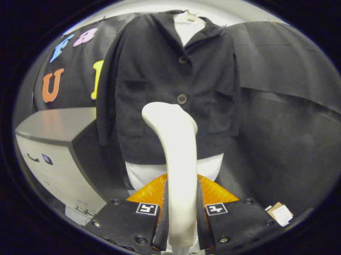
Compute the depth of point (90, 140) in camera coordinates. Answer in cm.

Approx. 26.1cm

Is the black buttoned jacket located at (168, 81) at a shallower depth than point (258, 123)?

Yes

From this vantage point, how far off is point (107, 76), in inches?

Approx. 9.9in

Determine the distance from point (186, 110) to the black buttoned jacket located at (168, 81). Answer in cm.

Approx. 9.4cm

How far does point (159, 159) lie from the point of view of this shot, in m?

Approx. 0.287m

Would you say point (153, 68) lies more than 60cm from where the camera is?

No

